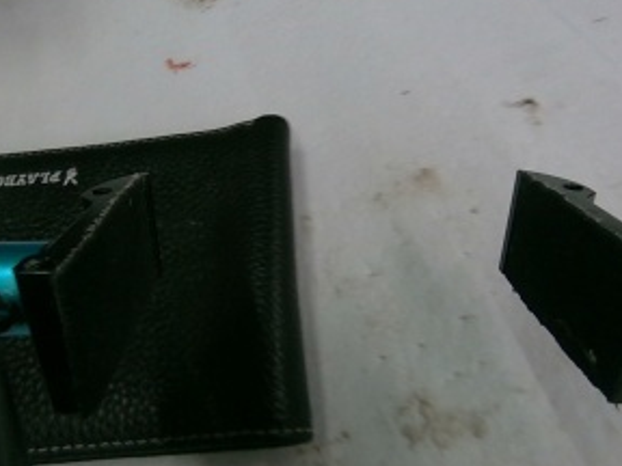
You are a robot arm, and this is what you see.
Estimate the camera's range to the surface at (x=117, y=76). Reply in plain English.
19.0 cm, roughly.
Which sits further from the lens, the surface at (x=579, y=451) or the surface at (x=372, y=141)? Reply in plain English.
Farther: the surface at (x=372, y=141)
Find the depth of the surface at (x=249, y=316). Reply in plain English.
I'd say 12.0 cm.
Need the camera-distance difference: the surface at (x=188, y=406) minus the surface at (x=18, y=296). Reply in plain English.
3.5 cm behind.
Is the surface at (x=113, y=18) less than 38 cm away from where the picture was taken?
yes
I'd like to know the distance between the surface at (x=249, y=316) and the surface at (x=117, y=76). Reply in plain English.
I'd say 12.8 cm.
